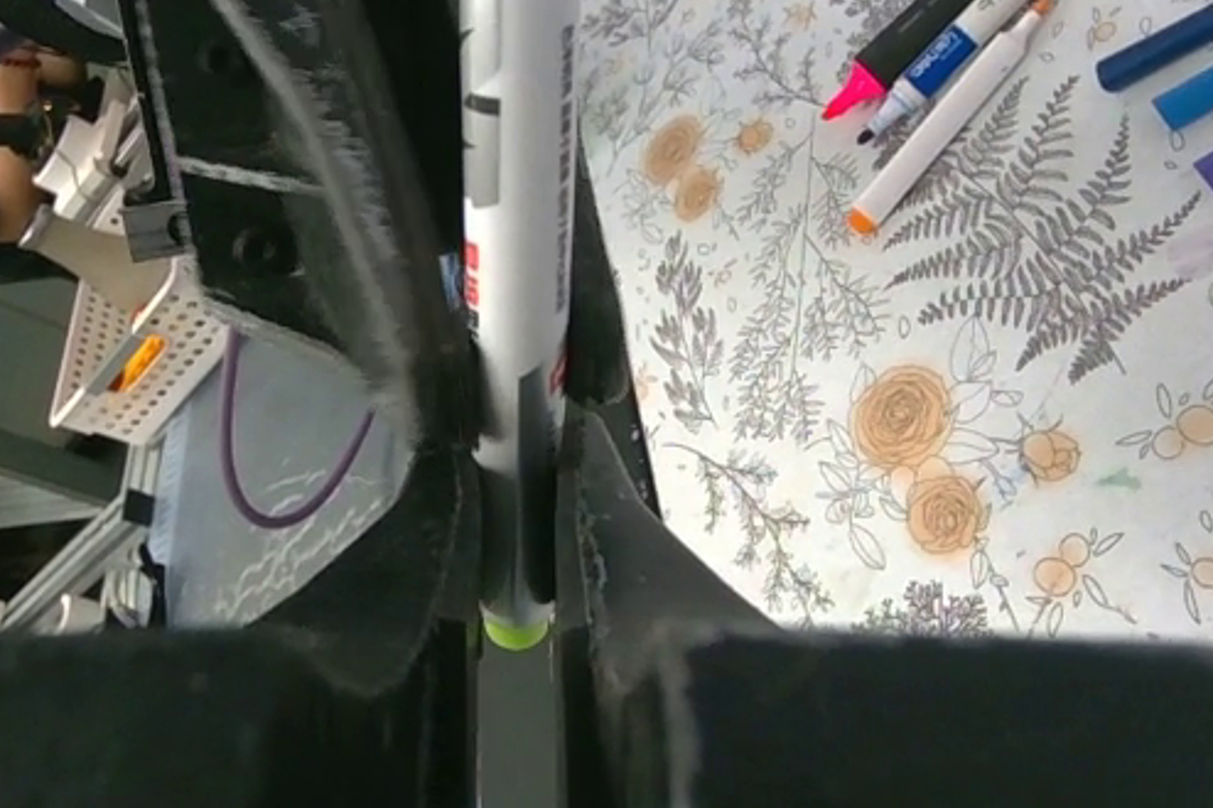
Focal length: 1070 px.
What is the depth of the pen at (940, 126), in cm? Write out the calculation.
Real size ≈ 11.3 cm
Edge pixels: (853, 229), (1047, 1)
Size in the image = sqrt((1047 - 853)^2 + (229 - 1)^2) = 299 px
Depth = focal length * real size / size in the image = 1070 * 11.3 / 299 = 40.4 cm
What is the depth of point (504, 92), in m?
0.093
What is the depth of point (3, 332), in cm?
246.5
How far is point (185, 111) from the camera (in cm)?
15.8
